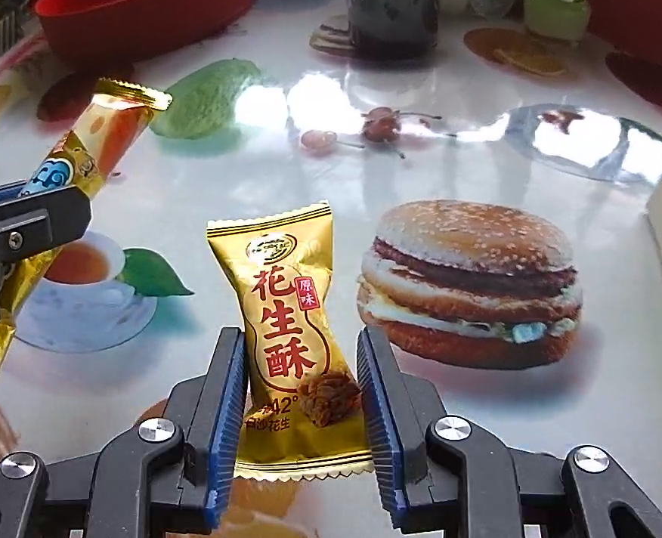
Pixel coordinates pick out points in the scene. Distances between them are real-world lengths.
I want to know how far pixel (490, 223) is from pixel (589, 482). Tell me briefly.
Just about 15.0 centimetres.
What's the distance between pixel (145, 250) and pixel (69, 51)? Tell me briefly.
That's roughly 24.0 centimetres.
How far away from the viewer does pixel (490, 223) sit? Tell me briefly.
20.2 centimetres, roughly.
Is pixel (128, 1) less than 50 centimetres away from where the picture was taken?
Yes.
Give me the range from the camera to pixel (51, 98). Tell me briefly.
Somewhere near 30.3 centimetres.
